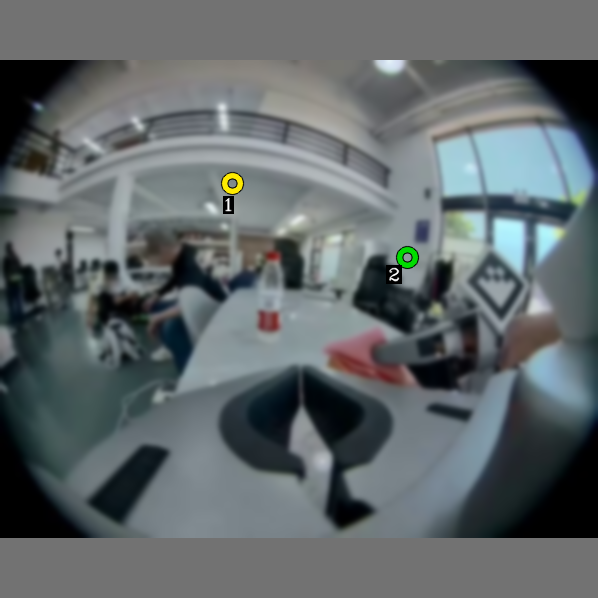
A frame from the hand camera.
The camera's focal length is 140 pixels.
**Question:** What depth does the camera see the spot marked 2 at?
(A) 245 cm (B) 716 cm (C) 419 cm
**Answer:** (A)

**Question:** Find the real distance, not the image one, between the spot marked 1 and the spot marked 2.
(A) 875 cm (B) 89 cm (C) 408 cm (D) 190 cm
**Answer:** (C)

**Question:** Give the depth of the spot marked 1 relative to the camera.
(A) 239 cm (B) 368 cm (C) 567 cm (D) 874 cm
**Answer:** (A)

